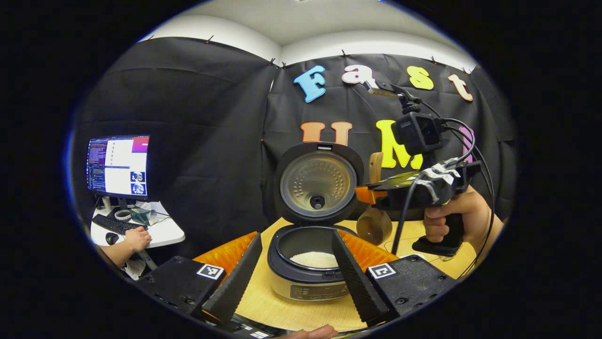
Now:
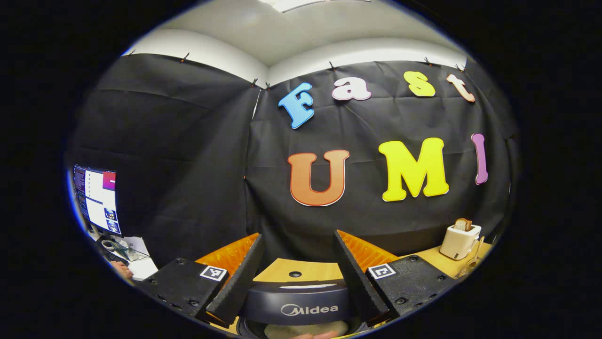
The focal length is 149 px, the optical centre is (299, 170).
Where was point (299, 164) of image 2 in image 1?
[310, 131]
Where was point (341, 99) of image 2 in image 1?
[349, 82]
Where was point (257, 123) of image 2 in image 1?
[274, 96]
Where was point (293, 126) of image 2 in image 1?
[306, 100]
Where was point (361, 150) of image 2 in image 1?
[362, 124]
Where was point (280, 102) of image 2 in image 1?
[295, 80]
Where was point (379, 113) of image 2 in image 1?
[380, 97]
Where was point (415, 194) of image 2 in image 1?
[403, 164]
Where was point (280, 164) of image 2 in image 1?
[294, 130]
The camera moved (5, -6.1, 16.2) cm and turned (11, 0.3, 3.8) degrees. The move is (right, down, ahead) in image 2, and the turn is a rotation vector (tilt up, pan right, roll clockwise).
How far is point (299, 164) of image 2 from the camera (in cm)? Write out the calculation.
Same point in image 1: (310, 131)
Lens distortion: too large to triangulate
Depth ~ 76.0 cm
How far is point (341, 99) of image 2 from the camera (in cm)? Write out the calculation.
Same point in image 1: (349, 82)
Lens distortion: too large to triangulate
Depth ~ 72.6 cm
